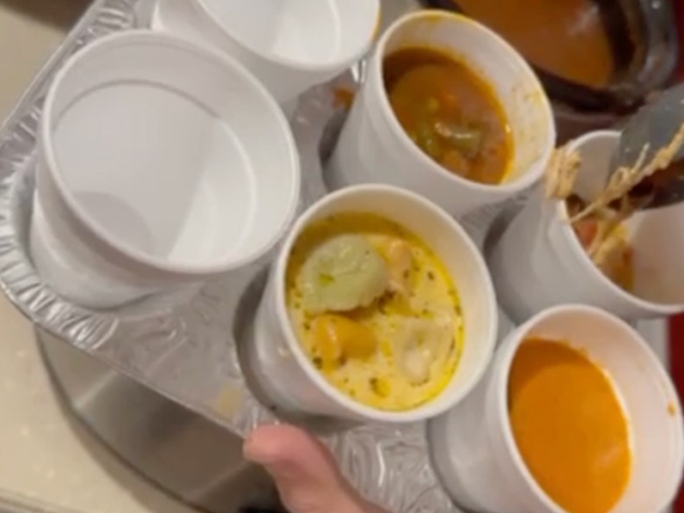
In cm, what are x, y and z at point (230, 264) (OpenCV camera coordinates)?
(-5, 0, 54)

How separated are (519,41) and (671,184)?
238 mm

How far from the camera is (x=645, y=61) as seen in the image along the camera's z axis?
31.7 inches

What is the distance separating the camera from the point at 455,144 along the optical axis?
669mm

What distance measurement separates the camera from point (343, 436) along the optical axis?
62 centimetres

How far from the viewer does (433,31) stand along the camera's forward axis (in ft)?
2.21

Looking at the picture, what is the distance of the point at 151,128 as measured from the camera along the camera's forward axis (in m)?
0.60

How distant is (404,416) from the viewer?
0.57 meters

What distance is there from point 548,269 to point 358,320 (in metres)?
0.11

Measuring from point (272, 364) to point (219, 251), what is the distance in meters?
0.06

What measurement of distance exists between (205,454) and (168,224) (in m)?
0.13

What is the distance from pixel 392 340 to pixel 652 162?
0.49 feet

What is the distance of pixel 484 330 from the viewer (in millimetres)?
612

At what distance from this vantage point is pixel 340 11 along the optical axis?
0.65m

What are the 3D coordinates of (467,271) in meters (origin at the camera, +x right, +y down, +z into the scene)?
(0.06, 0.01, 0.62)

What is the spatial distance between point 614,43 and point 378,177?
0.29 meters

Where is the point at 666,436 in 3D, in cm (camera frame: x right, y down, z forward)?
(17, 9, 65)

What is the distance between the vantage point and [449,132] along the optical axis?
672 mm
